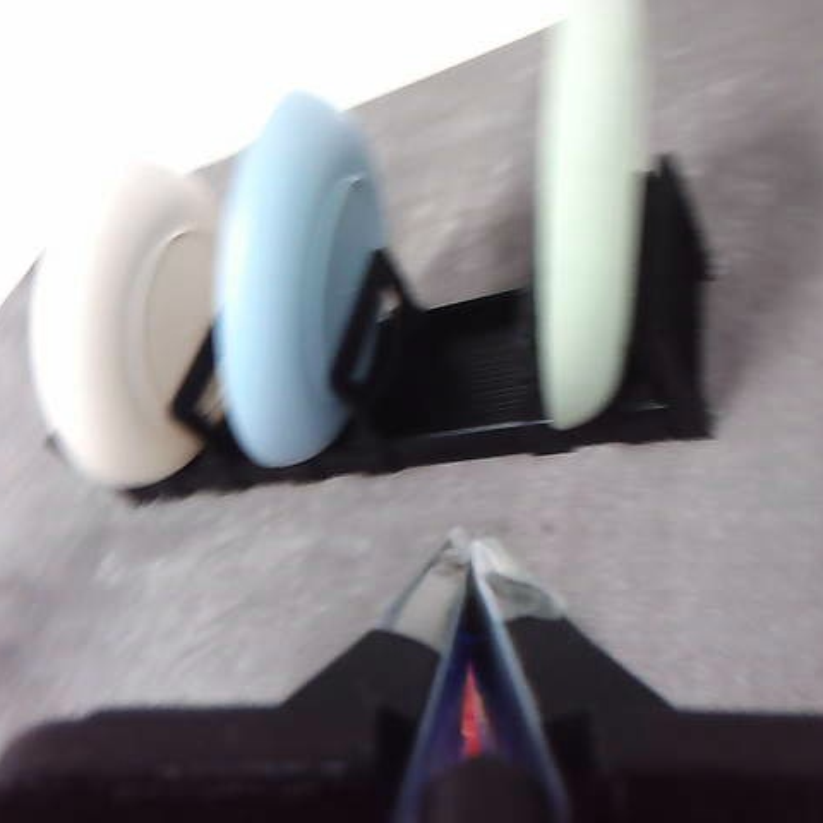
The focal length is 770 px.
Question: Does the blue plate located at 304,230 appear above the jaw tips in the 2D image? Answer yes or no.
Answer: Yes.

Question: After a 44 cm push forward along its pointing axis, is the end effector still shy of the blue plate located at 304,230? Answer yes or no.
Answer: No.

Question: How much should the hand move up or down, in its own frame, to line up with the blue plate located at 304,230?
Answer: Up 23 mm.

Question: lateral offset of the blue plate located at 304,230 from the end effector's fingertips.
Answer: Left 73 mm.

